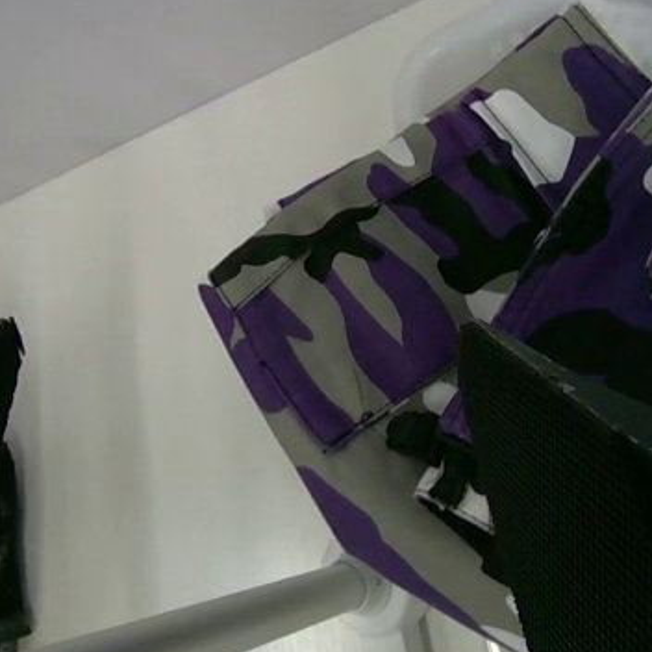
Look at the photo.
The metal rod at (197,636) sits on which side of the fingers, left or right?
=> Left
